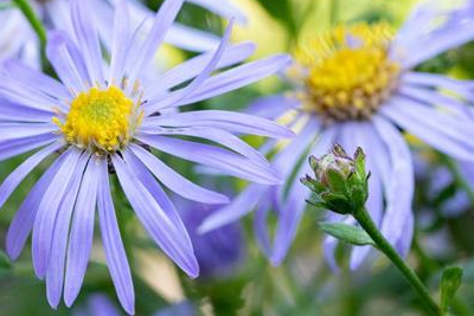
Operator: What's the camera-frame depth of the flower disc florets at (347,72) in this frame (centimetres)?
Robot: 22.1 cm.
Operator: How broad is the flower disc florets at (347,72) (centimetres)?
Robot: 1.4 cm.
